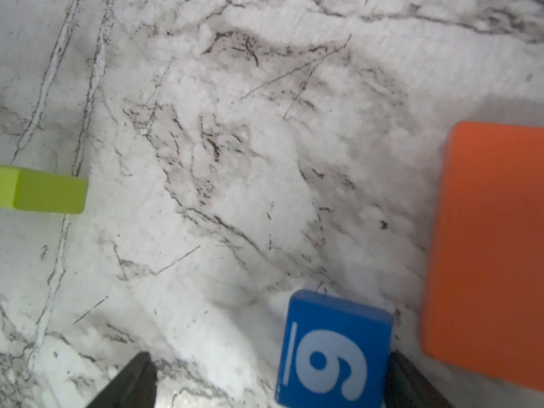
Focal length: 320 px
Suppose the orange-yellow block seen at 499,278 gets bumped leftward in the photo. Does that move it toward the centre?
Yes.
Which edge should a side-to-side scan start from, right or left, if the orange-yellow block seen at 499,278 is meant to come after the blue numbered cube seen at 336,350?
Left.
